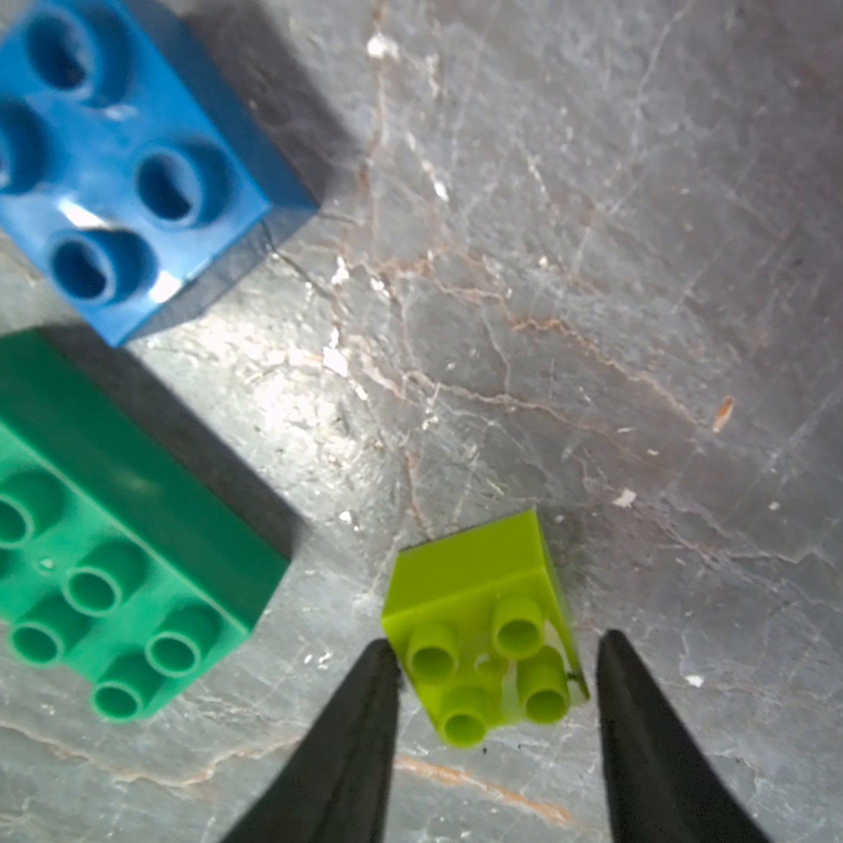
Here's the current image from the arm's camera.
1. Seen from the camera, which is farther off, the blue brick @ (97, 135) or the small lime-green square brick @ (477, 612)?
I think the small lime-green square brick.
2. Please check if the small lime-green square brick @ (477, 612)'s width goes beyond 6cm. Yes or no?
no
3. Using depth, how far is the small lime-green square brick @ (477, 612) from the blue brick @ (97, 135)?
87mm
